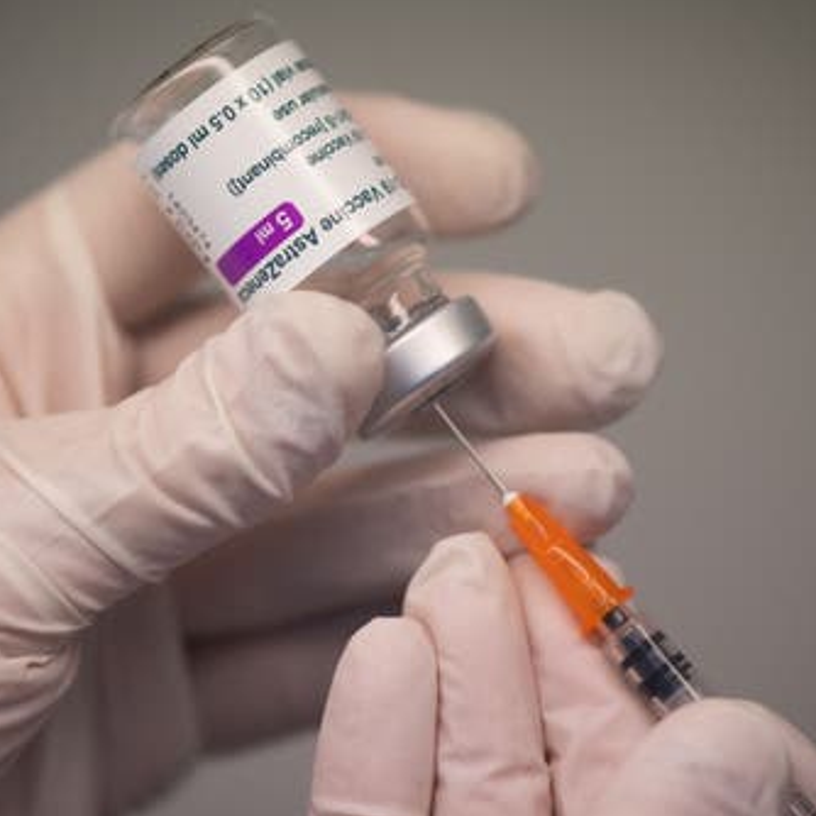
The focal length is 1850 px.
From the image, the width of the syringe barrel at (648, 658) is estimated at 0.007 metres.
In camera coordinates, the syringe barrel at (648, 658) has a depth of 0.206 metres.
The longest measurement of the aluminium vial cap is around 0.020 metres.
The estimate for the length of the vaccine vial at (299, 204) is 0.046 metres.
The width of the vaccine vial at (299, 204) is 0.022 metres.
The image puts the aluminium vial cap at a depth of 0.207 metres.
